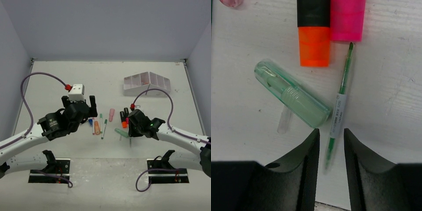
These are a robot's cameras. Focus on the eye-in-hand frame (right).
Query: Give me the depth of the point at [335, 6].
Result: It's 12.9 cm away.
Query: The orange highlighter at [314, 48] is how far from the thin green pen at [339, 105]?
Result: Estimated: 5.8 cm.
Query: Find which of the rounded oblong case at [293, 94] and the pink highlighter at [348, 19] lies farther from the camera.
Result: The rounded oblong case is more distant.
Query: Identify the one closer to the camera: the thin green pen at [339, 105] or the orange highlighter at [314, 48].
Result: The orange highlighter is closer to the camera.
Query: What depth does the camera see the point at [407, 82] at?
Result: The camera is 14.6 cm from the point at [407, 82].
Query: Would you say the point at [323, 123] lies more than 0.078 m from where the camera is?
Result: Yep.
